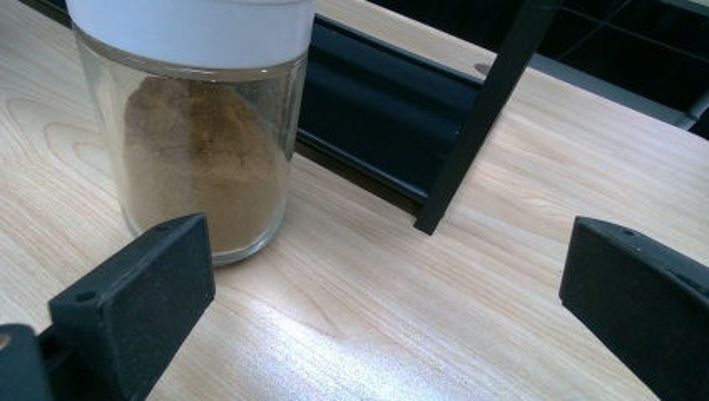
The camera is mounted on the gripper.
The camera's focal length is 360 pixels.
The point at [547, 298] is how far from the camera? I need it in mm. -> 119 mm
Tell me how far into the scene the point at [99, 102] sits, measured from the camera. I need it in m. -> 0.065 m
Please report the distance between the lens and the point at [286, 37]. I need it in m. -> 0.061 m
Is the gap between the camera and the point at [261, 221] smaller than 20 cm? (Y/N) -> Y
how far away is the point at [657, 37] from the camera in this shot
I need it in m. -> 1.097 m
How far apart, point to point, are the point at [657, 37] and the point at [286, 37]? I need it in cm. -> 147.1 cm
